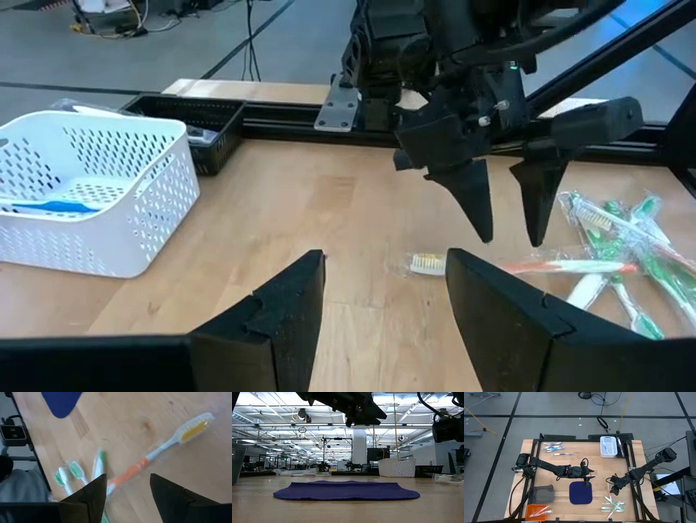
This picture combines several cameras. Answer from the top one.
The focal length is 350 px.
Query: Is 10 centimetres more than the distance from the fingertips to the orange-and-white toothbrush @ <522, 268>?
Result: no
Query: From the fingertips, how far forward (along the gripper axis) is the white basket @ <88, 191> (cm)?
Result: 28.0 centimetres
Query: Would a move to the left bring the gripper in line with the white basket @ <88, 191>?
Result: yes
